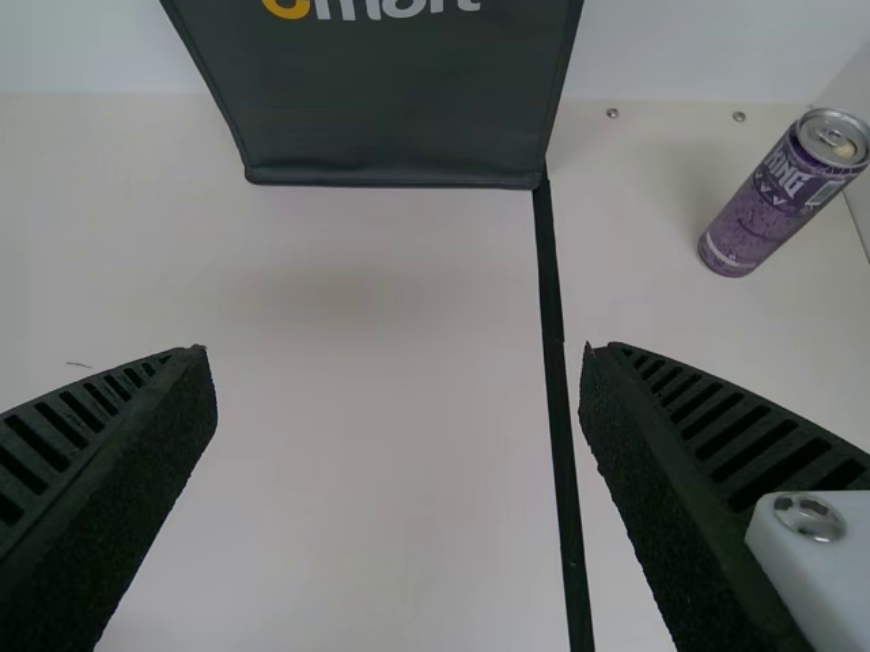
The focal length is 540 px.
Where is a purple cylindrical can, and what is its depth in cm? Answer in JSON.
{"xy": [823, 150], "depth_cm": 36.8}
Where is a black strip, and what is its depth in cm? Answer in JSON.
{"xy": [578, 605], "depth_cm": 38.4}
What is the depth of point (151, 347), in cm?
46.7
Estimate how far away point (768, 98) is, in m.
0.59
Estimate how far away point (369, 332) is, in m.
0.47
